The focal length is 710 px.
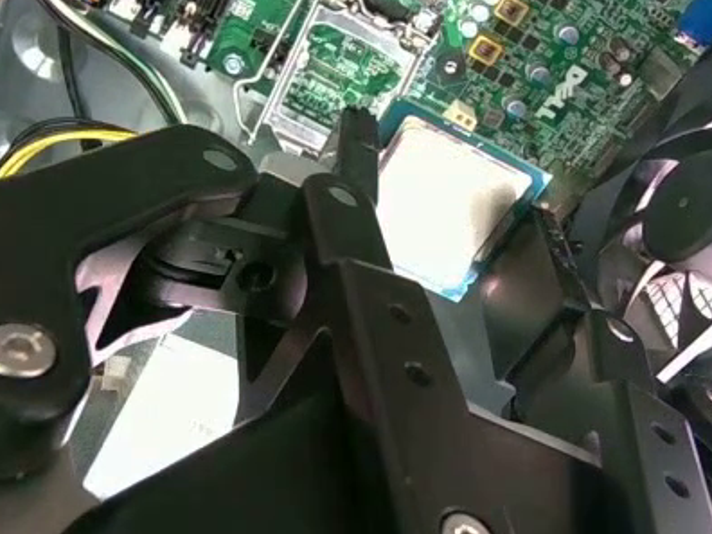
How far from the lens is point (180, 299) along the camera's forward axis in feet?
0.35

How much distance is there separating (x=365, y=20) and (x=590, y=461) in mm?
217

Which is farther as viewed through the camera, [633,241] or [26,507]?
[633,241]

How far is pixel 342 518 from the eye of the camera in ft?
0.22

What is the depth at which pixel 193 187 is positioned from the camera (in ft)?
0.33

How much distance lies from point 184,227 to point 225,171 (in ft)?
0.04

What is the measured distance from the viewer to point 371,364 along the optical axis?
0.256ft

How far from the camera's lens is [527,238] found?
0.483 ft

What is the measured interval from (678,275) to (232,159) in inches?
6.28

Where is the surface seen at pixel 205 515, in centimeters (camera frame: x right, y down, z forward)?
(-1.3, 2.2, 6.3)

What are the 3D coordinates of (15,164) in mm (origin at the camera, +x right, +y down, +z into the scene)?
(-120, -36, 254)

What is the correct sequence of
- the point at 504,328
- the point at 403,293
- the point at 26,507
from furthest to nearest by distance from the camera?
the point at 504,328 > the point at 403,293 > the point at 26,507

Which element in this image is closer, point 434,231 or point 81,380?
point 81,380

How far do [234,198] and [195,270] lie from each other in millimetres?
13

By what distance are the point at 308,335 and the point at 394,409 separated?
2.4cm

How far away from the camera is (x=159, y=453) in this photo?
214 millimetres

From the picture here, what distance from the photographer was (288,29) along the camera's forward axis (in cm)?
27.8

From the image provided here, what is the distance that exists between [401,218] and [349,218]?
0.04 metres

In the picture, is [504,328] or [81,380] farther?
[504,328]

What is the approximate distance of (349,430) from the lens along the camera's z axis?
0.250ft

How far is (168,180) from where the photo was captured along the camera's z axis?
0.10 metres

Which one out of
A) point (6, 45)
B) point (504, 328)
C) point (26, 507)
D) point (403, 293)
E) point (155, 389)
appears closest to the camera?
point (26, 507)

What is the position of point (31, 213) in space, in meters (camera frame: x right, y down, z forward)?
(-0.037, -0.006, 0.082)
